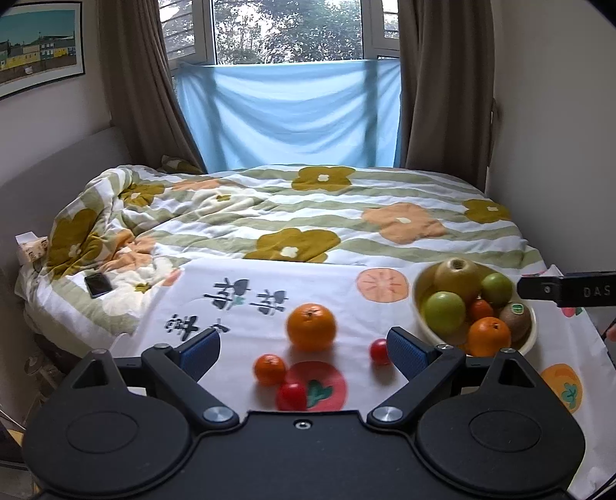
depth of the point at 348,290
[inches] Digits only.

16.9

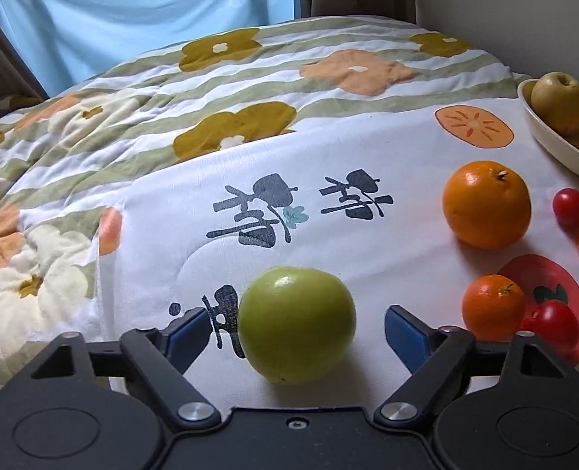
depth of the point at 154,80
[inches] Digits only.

35.3

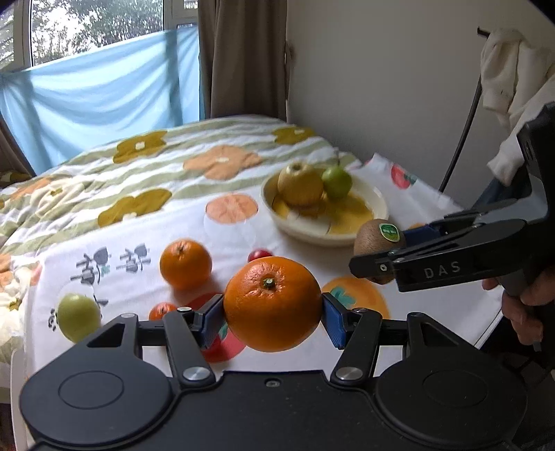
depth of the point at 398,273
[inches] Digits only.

5.5

